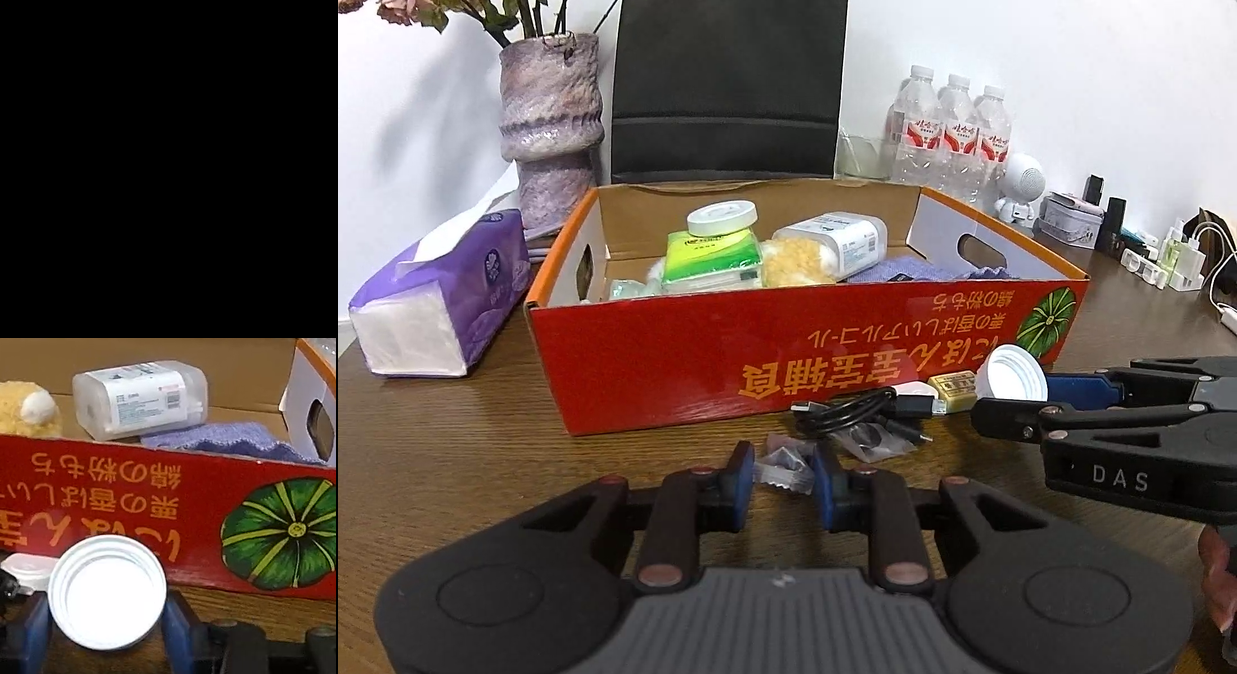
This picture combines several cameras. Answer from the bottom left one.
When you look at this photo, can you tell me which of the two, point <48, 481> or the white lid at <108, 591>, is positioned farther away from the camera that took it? point <48, 481>
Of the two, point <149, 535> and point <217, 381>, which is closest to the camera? point <149, 535>
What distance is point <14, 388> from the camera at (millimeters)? 241
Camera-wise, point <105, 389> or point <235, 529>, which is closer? point <235, 529>
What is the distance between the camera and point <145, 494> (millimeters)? 177
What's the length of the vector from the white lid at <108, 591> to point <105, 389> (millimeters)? 180
